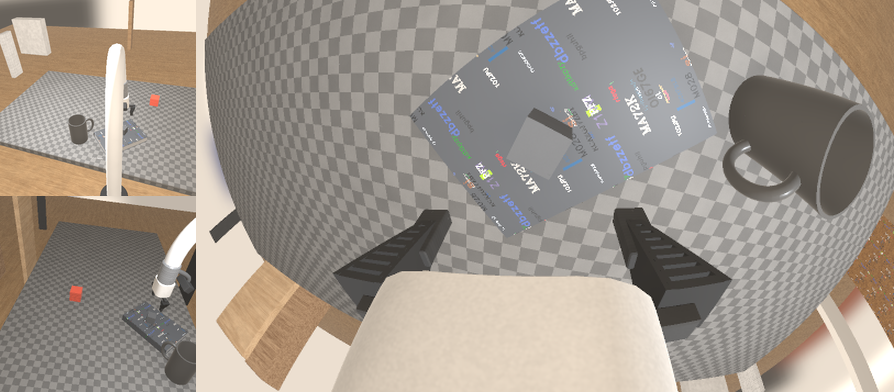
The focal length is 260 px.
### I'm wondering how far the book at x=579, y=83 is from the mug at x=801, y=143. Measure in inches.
The segment joining the mug at x=801, y=143 and the book at x=579, y=83 has a length of 5.6 in.

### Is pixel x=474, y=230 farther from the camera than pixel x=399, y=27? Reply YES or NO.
YES

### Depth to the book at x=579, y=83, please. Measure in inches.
Measured from the camera, the book at x=579, y=83 is 5.9 in away.

